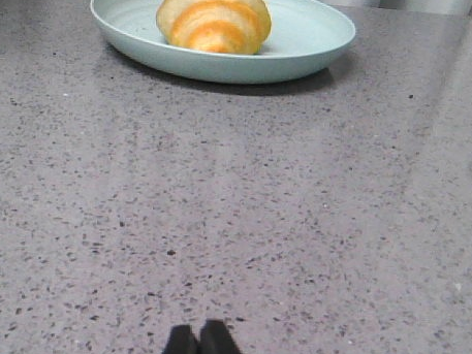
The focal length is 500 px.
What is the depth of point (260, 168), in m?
0.267
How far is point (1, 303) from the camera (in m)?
0.178
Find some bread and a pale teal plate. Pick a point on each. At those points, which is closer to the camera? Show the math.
Bread: pixel (224, 20), depth: about 34.6 cm
Pale teal plate: pixel (312, 33), depth: about 42.9 cm
Compare the depths: 34.6 < 42.9
Closer: bread
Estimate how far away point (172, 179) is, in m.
0.251
